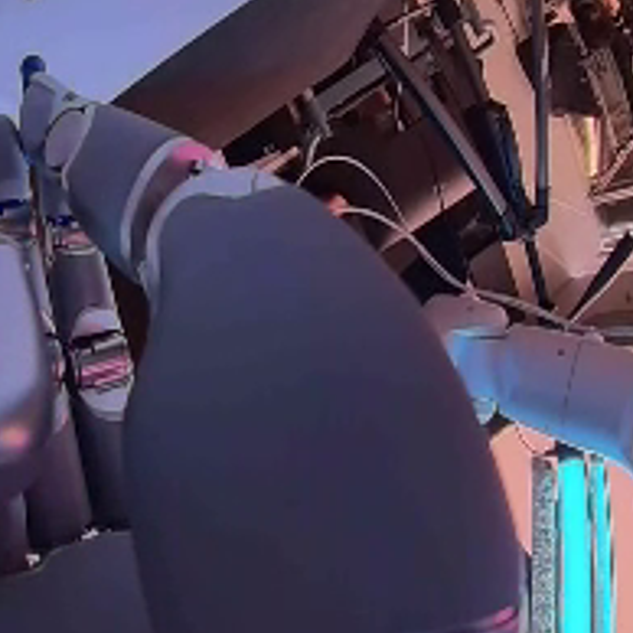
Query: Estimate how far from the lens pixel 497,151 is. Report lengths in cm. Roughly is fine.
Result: 70
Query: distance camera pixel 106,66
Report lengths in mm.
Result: 184
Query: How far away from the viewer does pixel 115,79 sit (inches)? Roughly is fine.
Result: 8
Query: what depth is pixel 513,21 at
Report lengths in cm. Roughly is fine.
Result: 253
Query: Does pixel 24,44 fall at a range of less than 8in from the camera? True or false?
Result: true
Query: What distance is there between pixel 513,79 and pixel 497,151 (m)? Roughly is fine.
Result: 2.34
